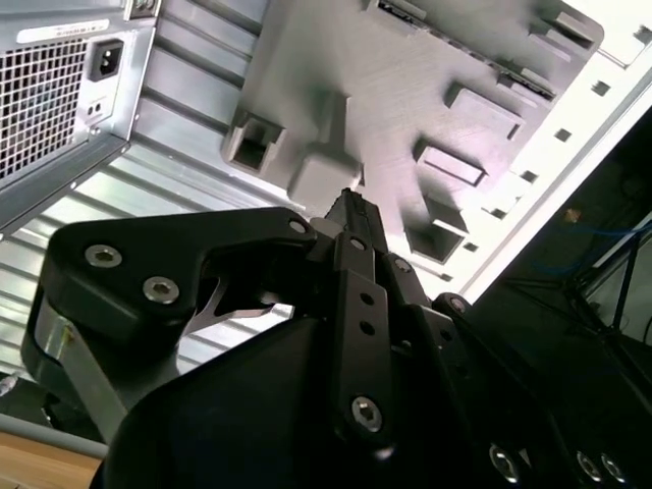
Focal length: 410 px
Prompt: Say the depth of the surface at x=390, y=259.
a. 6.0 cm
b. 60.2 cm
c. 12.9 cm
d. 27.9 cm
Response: c

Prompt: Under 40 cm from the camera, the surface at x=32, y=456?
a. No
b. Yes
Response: a

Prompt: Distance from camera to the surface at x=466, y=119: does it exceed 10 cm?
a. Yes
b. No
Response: a

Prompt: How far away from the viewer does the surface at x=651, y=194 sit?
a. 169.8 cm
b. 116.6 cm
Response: b

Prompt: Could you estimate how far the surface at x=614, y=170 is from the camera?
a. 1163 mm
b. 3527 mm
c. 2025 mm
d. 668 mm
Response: a

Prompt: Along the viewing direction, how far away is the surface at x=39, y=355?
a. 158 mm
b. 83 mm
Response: b

